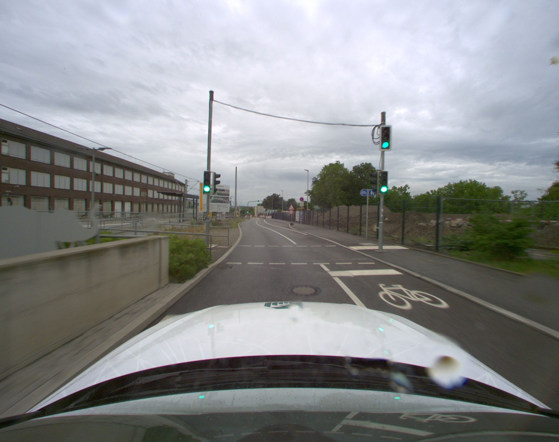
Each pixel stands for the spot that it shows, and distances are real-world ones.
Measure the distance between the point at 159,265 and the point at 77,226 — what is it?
5.88 ft

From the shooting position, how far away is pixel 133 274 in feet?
12.5

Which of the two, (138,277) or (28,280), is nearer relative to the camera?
(28,280)

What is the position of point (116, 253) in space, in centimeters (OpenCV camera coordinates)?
(-237, 46, 342)

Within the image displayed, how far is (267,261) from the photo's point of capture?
765cm

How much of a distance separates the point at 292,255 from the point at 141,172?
79.9 m

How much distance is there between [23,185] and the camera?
3942 centimetres

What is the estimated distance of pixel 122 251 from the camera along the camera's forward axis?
356cm

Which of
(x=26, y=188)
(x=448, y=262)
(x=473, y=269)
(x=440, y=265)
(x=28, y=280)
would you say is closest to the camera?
(x=28, y=280)

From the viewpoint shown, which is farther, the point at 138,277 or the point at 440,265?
the point at 440,265

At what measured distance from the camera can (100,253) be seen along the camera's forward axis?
3126mm

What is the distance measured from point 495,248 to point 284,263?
6291mm

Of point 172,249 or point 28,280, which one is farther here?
point 172,249

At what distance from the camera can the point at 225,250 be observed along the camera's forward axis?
9.77 meters

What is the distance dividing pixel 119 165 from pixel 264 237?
213 feet

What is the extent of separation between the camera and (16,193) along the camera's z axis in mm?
38477

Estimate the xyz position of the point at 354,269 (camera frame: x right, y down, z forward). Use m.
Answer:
(2.03, 1.27, 6.32)

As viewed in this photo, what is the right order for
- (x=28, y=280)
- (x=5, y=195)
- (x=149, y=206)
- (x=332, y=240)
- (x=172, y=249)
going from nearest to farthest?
(x=28, y=280) → (x=172, y=249) → (x=332, y=240) → (x=5, y=195) → (x=149, y=206)

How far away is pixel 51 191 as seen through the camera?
44.2 metres

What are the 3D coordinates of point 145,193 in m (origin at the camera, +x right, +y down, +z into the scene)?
(-43.76, -9.00, 76.22)

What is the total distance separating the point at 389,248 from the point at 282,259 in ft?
15.4

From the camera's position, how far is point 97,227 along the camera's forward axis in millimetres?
4577

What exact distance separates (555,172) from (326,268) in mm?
12572
